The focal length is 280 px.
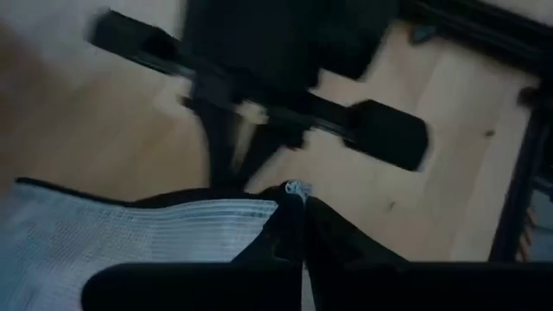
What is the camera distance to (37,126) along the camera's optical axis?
0.973 ft

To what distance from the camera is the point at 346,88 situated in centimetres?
33.2

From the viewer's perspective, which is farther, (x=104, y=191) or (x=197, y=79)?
(x=104, y=191)

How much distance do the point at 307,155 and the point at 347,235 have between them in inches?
8.71

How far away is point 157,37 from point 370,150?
0.435 feet

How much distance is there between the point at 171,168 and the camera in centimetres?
28.0

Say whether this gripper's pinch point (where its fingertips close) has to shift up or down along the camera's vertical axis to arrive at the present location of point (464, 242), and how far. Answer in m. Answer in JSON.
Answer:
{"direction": "down", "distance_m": 0.059}

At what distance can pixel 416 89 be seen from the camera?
0.335 meters

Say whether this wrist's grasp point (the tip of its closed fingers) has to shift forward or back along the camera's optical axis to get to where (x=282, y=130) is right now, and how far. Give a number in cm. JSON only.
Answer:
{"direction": "forward", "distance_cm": 5.0}

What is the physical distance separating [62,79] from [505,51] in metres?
0.549

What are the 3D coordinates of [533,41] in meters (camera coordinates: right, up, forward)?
(0.330, 0.152, 0.360)

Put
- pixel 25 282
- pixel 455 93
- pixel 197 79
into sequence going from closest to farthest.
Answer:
pixel 197 79, pixel 25 282, pixel 455 93

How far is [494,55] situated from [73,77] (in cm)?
53.1

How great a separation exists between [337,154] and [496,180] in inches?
6.55

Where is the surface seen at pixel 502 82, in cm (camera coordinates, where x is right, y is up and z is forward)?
(28.0, 9.4, 34.6)

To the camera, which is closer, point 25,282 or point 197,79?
point 197,79

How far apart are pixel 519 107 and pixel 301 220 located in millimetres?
382

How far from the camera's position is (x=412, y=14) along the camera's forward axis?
382mm

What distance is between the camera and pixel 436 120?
0.317 metres

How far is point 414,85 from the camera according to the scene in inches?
13.33

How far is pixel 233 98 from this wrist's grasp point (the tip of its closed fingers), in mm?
78

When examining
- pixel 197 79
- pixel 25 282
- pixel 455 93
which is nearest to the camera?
pixel 197 79

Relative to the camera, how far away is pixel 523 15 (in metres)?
0.376

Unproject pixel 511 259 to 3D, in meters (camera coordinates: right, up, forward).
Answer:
(0.210, -0.092, 0.250)

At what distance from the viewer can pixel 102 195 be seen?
266 mm

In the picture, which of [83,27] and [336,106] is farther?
[83,27]

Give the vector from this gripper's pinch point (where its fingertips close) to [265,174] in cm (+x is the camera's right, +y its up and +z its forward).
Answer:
(-2.3, 0.2, 17.1)
